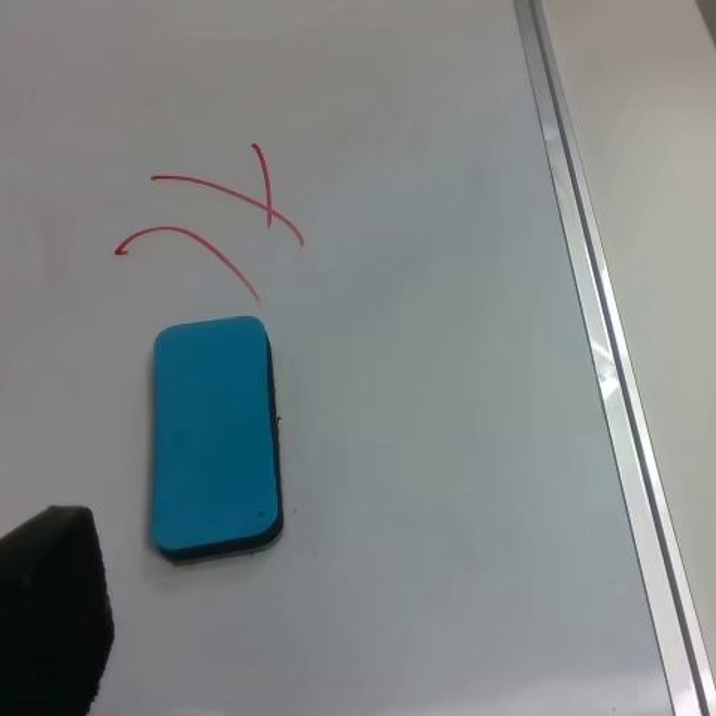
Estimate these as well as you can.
From the viewpoint of someone looking back toward the camera, is the eraser on their right or left?
Answer:
right
Of the two upright gridlines in a rule-of-thirds overlay, which one, right or left, is closer to the eraser?
Answer:
left
If the image is read out row by row starting from the top, is the eraser reached before the notes?
Answer:
no
